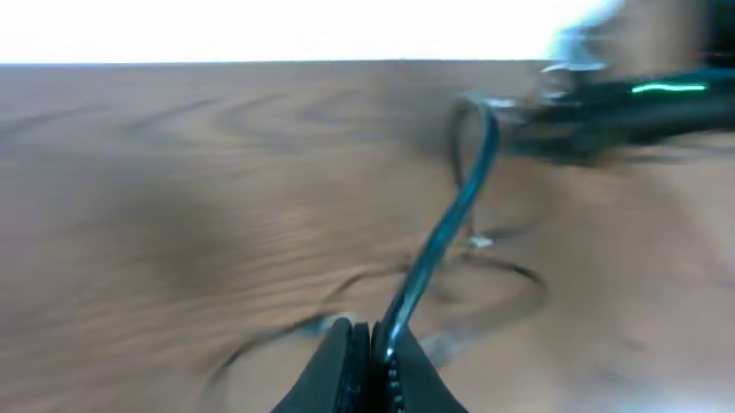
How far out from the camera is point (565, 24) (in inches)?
30.30

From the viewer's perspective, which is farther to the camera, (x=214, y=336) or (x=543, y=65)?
(x=543, y=65)

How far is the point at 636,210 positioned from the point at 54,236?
2.742ft

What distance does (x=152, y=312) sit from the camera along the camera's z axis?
308 mm

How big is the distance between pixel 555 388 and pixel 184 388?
0.380 m

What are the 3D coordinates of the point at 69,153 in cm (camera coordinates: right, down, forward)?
(-28.6, -5.1, 35.1)

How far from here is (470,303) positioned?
1.417ft

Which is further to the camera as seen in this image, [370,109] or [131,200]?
[370,109]

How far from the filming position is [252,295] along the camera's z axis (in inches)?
13.63

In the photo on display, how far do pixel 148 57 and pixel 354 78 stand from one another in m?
0.272

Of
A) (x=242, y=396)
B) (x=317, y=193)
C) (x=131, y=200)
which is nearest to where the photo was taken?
(x=242, y=396)

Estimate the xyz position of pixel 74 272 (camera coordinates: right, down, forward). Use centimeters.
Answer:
(-24.3, 5.4, 30.3)

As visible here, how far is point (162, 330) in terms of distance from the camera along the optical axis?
0.997 feet

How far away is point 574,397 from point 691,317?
0.312 metres

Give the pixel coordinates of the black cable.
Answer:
(442, 234)

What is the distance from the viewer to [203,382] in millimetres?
296

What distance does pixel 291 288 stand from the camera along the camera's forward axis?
1.191 ft

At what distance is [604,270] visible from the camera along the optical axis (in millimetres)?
553
